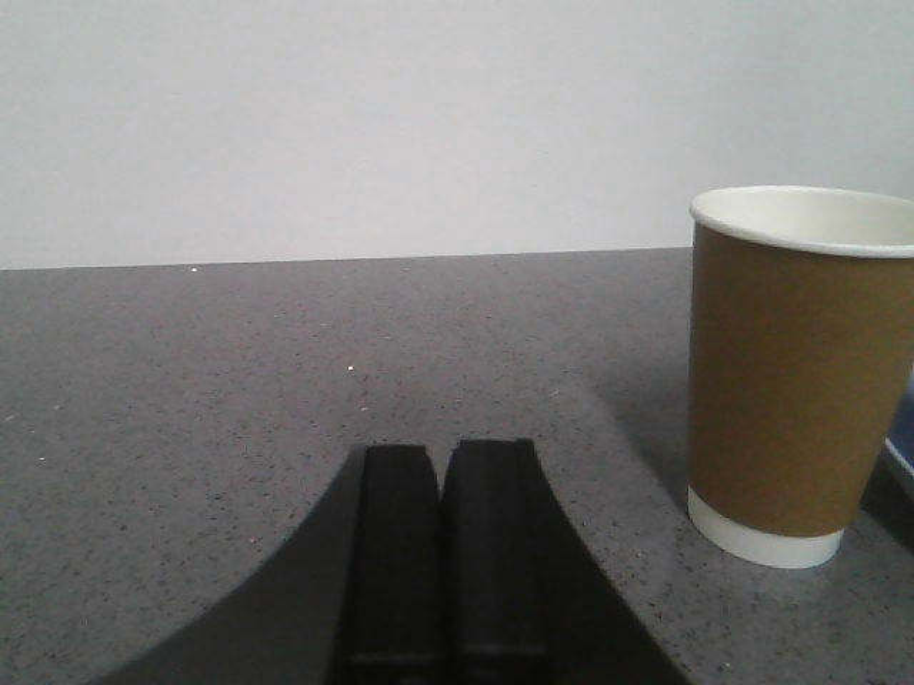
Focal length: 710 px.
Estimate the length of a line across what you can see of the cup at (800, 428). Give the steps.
Real span ≈ 14.9 cm
Edges: (799, 568), (802, 187)
Span in pixels = sqrt((802 - 799)^2 + (568 - 187)^2) = 381 px
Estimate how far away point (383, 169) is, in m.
0.615
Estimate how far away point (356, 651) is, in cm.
7.1
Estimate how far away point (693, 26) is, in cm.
59.7
